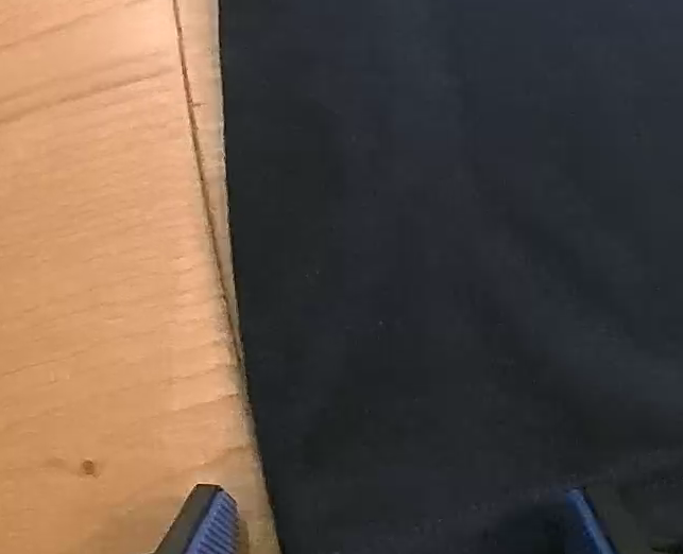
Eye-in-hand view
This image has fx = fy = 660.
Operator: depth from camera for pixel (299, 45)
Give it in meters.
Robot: The depth is 0.158 m.
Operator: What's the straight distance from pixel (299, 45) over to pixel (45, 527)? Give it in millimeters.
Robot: About 132 mm, straight-line.
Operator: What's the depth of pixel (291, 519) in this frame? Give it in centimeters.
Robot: About 13.3 cm from the camera.
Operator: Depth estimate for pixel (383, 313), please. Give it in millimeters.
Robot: It's about 141 mm away.
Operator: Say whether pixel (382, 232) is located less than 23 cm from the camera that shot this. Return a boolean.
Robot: true
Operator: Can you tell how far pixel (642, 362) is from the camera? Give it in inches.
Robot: That's 5.4 in.
